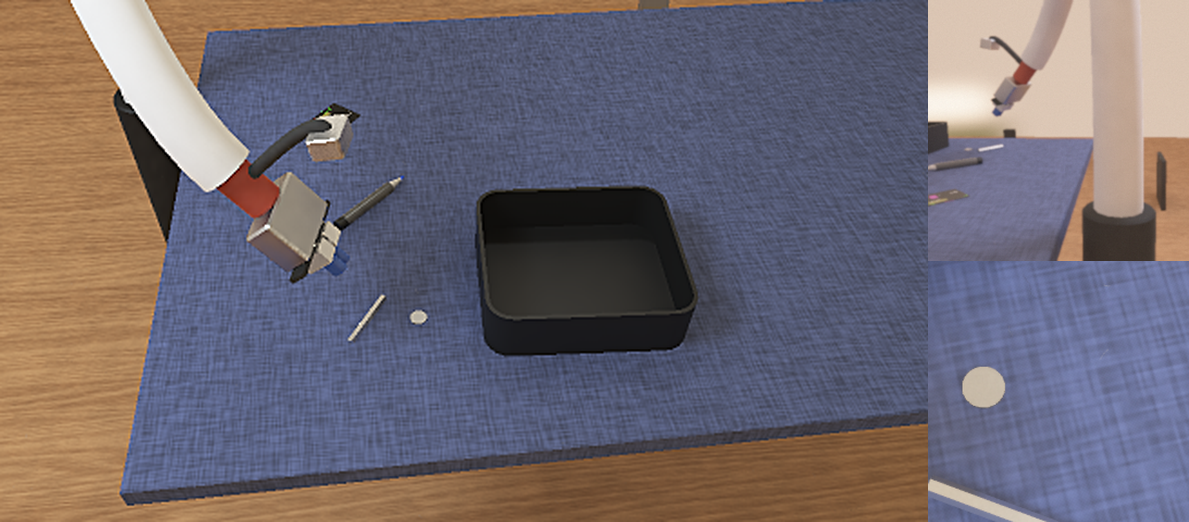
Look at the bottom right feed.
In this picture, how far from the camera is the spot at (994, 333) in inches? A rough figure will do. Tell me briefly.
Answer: The spot at (994, 333) sits about 10 in away.
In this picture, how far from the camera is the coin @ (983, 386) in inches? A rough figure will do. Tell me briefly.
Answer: The coin @ (983, 386) sits about 10 in away.
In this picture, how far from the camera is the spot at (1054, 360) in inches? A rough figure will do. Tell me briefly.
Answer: The spot at (1054, 360) sits about 10 in away.
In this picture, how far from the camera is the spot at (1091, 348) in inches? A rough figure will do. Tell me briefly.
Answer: The spot at (1091, 348) sits about 11 in away.
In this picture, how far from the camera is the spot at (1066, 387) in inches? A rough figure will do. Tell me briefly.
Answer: The spot at (1066, 387) sits about 10 in away.
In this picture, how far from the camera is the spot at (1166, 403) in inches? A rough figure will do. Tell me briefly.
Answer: The spot at (1166, 403) sits about 10 in away.
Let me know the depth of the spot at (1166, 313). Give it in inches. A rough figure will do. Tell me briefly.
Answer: About 11 in.
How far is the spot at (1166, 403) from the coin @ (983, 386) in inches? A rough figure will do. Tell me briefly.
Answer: I get 3 in.
